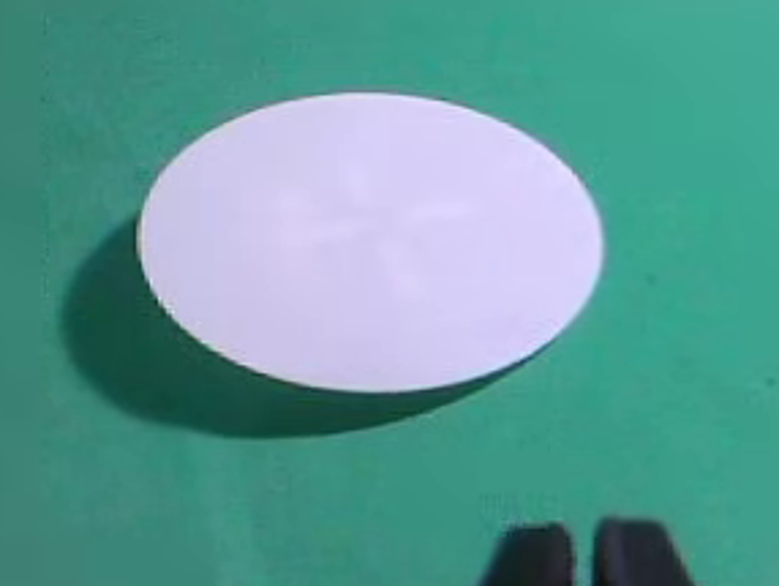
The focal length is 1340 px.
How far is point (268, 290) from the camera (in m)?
0.330
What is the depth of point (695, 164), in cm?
38.0
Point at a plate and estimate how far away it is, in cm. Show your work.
Location: (369, 243)
Edge pixels: (137, 242), (603, 242)
Span in pixels = 603 − 137 = 466 px
True span ≈ 11.8 cm
Distance = focal length × true span ÷ span in pixels = 1340 × 11.8 ÷ 466 = 33.9 cm
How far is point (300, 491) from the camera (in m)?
0.292
